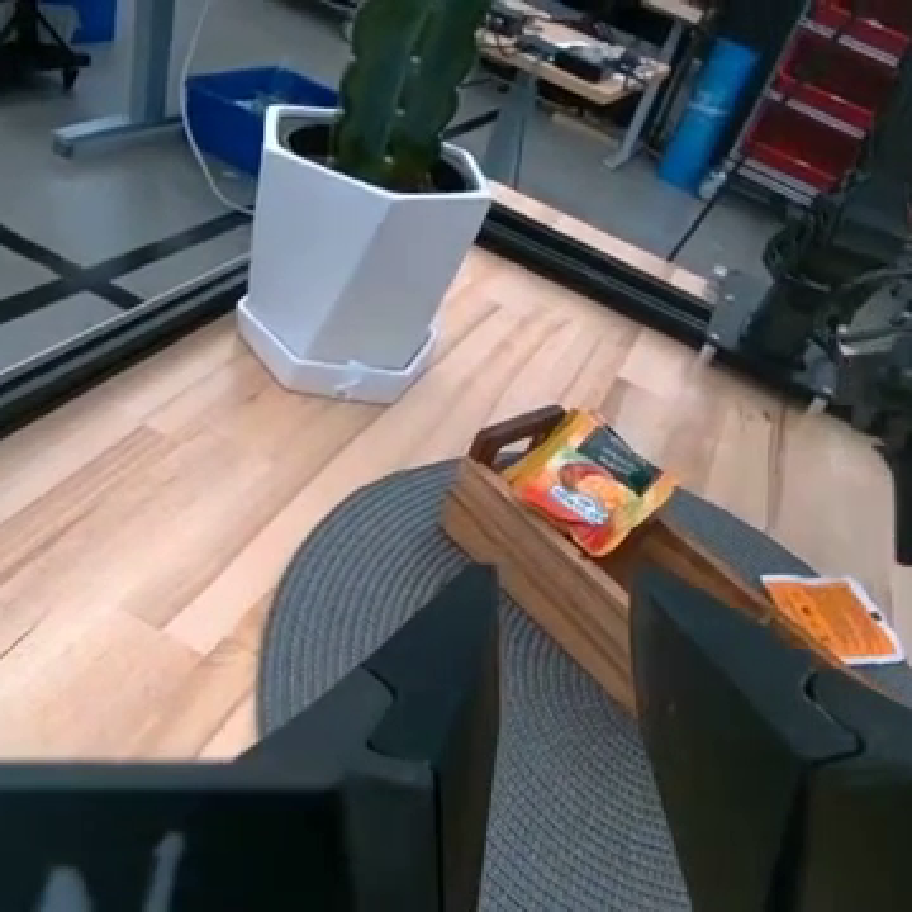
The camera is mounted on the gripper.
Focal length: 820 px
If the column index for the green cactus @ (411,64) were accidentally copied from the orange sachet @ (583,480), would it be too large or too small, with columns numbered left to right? Too large
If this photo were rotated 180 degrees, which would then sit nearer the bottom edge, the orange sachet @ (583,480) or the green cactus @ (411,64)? The green cactus
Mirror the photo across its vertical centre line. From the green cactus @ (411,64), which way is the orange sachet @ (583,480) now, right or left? Left
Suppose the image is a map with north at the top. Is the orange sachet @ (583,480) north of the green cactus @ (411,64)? No
